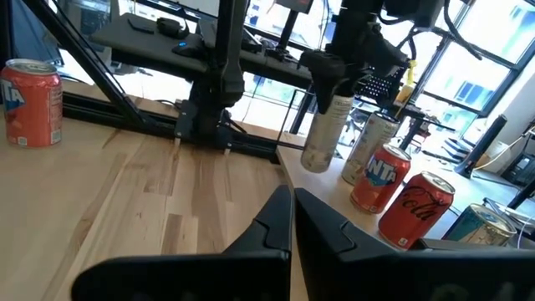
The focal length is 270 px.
### Compute the real length of the red canned beverage near (389, 164). Use centimeters. Return JSON.
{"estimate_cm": 12.7}

### Would the red canned beverage near (389, 164) go between two walls 5 centimeters apart? Return JSON.
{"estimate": false}

### If I'm looking through this camera, how far away is the can near (32, 92) (centimeters)? Return JSON.
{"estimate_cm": 37.6}

